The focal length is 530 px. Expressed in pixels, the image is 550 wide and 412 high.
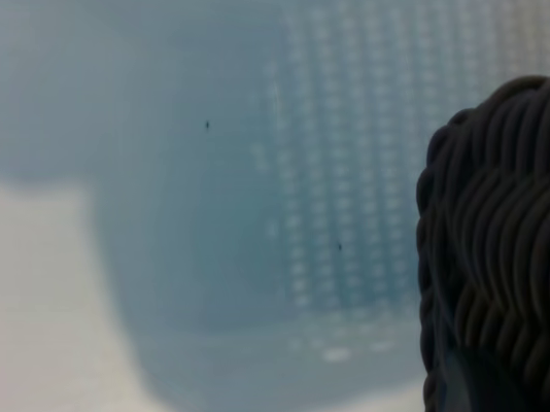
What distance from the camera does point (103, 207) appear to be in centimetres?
18.1

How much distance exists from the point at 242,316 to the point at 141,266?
45 mm

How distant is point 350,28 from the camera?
0.683 ft

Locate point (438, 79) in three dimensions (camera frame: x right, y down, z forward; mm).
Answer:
(70, -54, 227)

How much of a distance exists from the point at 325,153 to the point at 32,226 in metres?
0.109

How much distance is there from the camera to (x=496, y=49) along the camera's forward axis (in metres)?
0.236

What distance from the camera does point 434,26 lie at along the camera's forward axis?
223 mm

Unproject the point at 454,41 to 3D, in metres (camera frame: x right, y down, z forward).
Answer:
(0.077, -0.070, 0.227)

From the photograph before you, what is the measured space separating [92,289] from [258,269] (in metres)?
0.061

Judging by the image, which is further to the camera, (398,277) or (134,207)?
(398,277)

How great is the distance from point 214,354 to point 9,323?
7.2 centimetres

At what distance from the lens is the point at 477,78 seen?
0.234 meters

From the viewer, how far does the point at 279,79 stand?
0.655ft

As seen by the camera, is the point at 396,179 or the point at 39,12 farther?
the point at 396,179

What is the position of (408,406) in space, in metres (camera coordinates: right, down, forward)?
(0.061, 0.092, 0.245)

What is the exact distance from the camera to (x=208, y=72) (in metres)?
0.189

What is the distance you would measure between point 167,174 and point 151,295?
44mm

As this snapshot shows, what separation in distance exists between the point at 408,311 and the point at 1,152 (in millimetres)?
173

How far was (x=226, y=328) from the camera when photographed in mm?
205

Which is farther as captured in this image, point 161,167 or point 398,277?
point 398,277

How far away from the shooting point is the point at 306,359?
0.221 metres
